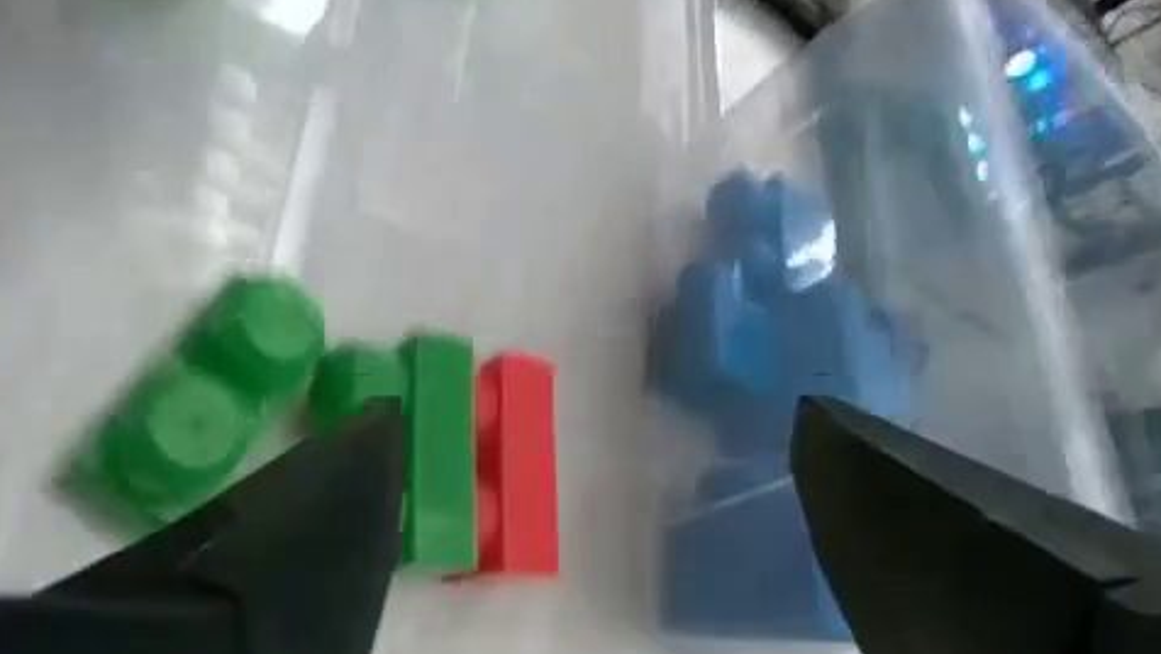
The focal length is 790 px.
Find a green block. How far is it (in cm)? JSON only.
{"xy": [435, 355], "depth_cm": 22.0}
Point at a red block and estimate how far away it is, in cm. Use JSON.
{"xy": [515, 430], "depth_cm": 22.6}
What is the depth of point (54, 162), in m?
0.208
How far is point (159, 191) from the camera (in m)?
0.223
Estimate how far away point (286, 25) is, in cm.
27.1
